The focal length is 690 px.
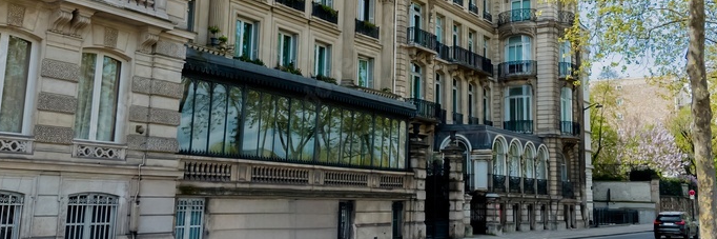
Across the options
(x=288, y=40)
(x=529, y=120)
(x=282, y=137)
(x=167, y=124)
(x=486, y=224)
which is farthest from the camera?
(x=529, y=120)

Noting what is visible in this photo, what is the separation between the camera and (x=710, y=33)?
78.6 feet

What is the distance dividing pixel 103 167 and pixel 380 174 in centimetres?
1178

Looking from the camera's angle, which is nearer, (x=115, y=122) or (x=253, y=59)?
(x=115, y=122)

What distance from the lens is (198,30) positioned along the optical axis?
2367 centimetres

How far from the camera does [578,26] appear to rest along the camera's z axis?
18.8 m

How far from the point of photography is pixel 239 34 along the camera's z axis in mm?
25401

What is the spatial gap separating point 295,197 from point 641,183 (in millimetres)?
42130

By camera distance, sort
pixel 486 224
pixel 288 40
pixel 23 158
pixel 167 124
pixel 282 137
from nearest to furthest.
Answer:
pixel 23 158, pixel 167 124, pixel 282 137, pixel 288 40, pixel 486 224

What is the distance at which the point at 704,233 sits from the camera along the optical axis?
11.6 m

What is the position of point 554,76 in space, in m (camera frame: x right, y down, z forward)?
(12.31, -2.70, 42.40)

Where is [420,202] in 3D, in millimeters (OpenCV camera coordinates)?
(2543, 3413, 28334)

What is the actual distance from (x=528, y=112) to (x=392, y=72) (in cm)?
1445

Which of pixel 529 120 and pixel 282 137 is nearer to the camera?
pixel 282 137

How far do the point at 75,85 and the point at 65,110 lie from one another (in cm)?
60

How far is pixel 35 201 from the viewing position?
50.0 feet

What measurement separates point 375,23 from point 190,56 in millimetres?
13878

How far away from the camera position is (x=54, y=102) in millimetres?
15677

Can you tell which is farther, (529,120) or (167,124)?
(529,120)

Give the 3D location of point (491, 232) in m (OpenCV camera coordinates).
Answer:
(6.67, 5.63, 34.28)

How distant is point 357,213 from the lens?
983 inches

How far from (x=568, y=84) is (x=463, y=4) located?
30.0ft

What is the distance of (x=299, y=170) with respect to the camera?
22364 mm
